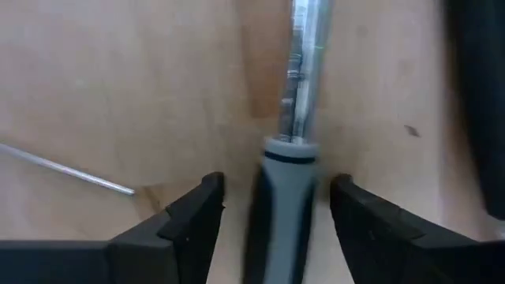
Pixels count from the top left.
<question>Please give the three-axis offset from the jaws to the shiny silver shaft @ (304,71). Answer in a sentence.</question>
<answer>Head 0.2 inches to the right, 1.9 inches up and 0.6 inches back.</answer>
